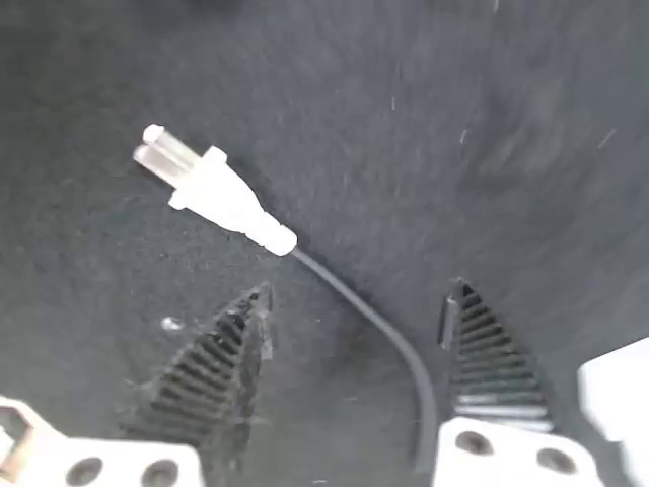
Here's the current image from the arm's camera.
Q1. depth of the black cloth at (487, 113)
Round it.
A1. Close to 14cm.

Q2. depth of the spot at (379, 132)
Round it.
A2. Close to 14cm.

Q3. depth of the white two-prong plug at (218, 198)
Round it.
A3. Close to 14cm.

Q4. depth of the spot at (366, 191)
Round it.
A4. Close to 15cm.

